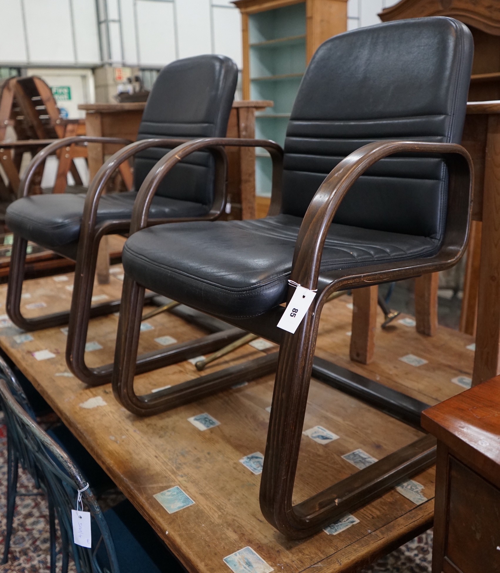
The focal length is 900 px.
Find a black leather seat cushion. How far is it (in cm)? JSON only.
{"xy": [248, 260], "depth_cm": 140.8}
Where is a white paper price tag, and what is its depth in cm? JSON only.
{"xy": [296, 309], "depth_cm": 133.3}
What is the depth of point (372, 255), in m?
1.497
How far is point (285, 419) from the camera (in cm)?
135.2
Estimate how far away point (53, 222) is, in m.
1.939
